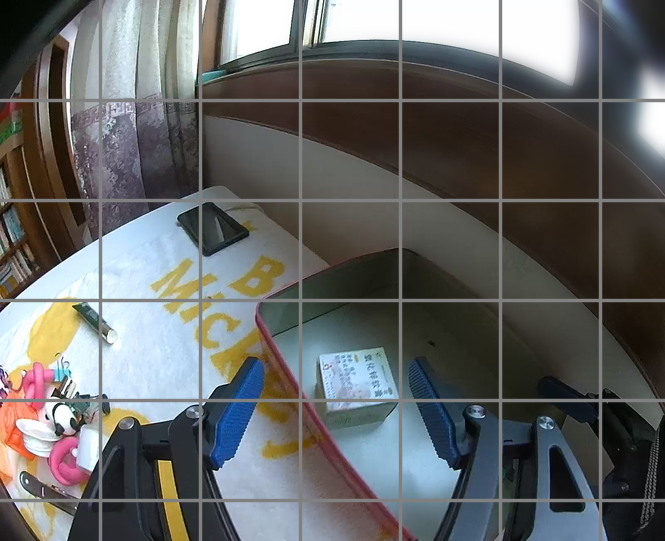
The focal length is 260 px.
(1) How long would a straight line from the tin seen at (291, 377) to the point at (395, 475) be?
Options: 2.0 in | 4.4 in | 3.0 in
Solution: 4.4 in
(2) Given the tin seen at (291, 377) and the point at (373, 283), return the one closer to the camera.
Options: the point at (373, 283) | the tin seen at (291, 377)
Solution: the tin seen at (291, 377)
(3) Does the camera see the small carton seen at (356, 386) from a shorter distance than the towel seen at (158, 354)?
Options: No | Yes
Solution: Yes
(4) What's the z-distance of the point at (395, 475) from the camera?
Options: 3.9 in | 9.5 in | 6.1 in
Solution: 6.1 in
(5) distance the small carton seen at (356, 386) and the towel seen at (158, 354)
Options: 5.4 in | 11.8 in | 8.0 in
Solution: 8.0 in
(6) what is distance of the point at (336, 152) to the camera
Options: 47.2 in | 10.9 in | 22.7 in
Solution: 10.9 in
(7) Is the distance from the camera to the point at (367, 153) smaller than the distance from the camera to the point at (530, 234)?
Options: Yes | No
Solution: No
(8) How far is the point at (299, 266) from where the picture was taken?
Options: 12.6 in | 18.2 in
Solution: 12.6 in
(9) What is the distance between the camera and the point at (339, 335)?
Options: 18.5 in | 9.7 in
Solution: 9.7 in
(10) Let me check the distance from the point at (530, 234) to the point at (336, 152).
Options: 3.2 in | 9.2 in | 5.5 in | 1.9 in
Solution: 9.2 in
